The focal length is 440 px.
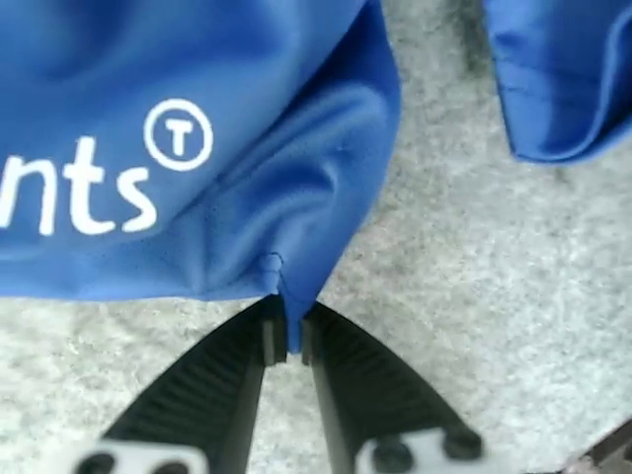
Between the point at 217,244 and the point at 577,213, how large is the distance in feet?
0.359

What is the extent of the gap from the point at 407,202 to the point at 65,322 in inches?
4.84

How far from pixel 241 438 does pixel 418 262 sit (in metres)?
0.080

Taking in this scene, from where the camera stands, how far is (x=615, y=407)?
0.591ft

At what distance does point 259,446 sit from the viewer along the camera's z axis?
18.7cm

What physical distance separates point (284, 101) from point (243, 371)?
0.062 m

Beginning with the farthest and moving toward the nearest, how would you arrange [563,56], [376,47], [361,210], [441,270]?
[441,270]
[361,210]
[376,47]
[563,56]

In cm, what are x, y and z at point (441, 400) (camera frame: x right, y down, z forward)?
(2.5, 3.2, 8.9)

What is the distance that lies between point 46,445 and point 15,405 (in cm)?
2.5

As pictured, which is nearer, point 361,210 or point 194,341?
point 361,210

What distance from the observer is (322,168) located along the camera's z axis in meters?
0.116

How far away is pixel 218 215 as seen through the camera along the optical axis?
12.1cm

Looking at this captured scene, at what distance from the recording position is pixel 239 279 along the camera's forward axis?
0.131 metres

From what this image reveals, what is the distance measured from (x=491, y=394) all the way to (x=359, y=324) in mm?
64

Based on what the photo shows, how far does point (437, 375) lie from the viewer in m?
0.170

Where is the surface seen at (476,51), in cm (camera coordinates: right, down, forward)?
(4.2, -4.8, 11.6)

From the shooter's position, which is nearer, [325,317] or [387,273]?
[325,317]

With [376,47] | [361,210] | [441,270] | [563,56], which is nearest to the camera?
[563,56]

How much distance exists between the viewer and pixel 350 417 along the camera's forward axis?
3.45 inches

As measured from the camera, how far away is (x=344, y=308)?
0.505 ft

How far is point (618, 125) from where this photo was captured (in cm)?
7.9

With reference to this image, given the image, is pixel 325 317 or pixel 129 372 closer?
pixel 325 317

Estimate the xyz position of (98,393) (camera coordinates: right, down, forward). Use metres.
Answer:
(-0.083, 0.059, 0.172)
